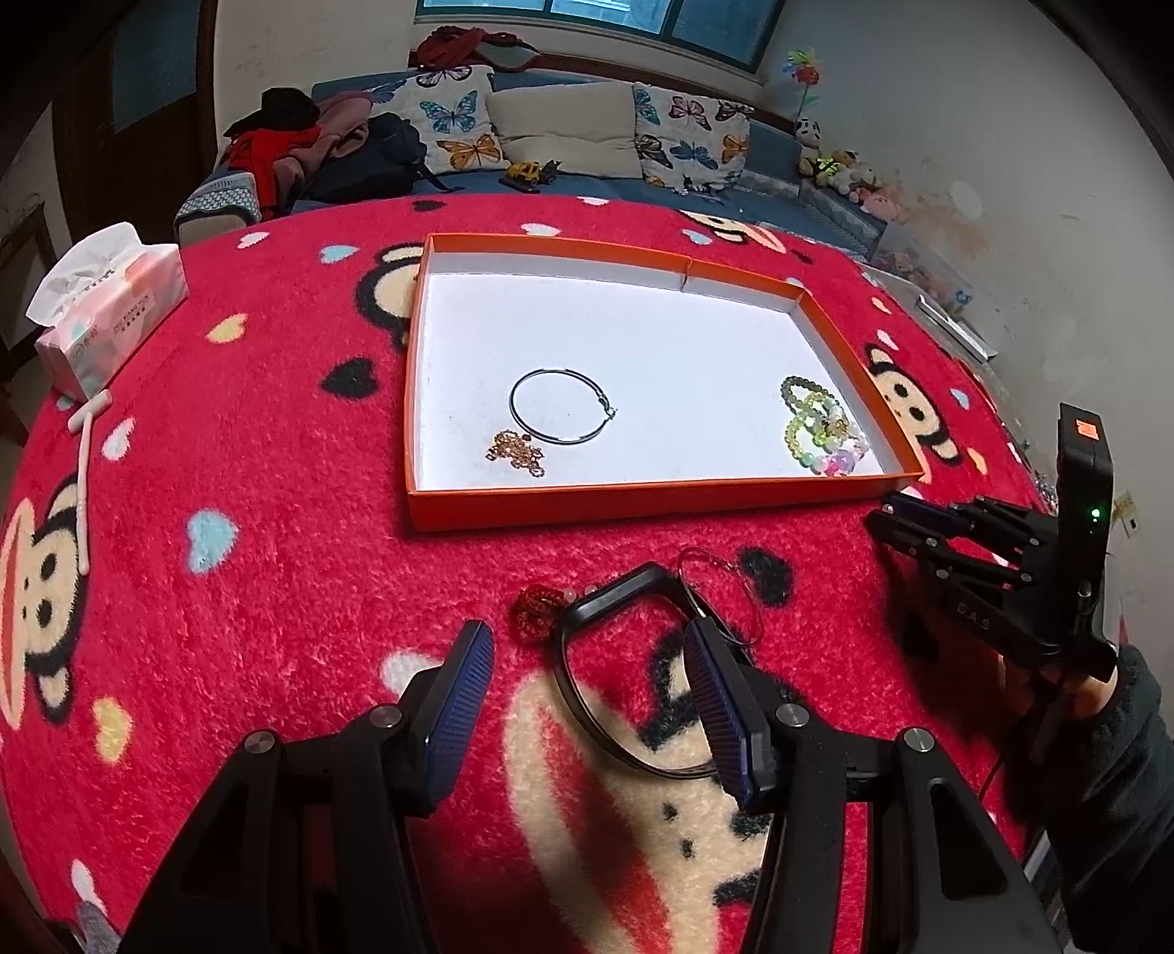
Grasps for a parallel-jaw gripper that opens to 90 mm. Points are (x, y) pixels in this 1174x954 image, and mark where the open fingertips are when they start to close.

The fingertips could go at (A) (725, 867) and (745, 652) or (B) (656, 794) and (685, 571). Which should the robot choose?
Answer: B

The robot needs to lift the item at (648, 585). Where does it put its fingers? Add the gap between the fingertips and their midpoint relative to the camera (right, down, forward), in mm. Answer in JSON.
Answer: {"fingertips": [[535, 575], [646, 659]], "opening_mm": 52, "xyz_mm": [1, 40, 164]}

